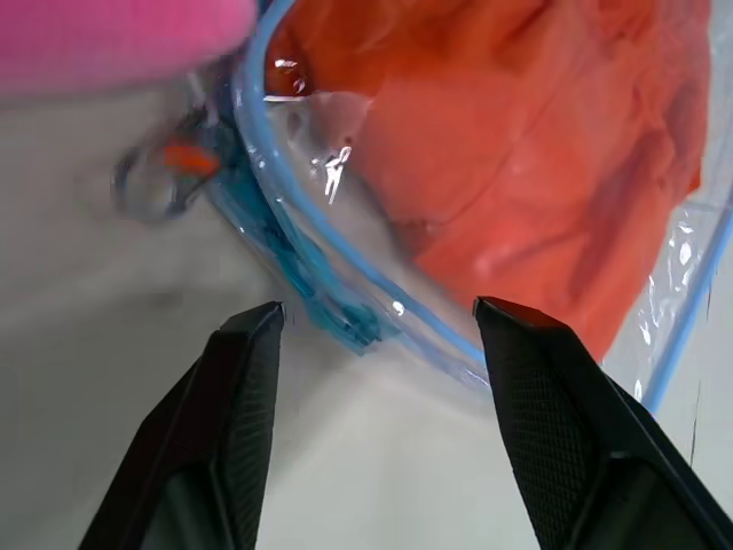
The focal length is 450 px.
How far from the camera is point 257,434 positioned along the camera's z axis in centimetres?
7.5

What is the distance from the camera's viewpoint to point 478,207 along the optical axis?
14.4cm

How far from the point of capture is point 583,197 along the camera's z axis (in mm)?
171

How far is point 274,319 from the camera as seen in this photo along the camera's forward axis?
9.1cm

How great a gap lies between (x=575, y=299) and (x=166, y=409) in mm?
145

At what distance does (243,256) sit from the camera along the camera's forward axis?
13.0cm

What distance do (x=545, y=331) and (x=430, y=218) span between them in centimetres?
6.7

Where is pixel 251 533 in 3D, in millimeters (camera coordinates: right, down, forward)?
(-18, 42, 73)

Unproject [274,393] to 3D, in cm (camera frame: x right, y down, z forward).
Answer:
(-1.7, 2.4, 9.1)

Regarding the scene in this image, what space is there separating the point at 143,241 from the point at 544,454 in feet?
0.341

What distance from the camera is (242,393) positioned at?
6.7 cm

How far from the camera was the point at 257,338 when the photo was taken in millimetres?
78

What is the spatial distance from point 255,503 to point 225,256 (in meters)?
0.071

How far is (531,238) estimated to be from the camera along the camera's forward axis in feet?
0.512

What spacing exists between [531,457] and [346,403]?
0.076 meters

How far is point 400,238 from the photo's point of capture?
140 mm

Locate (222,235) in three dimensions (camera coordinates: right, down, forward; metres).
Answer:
(-0.038, -0.011, 0.127)
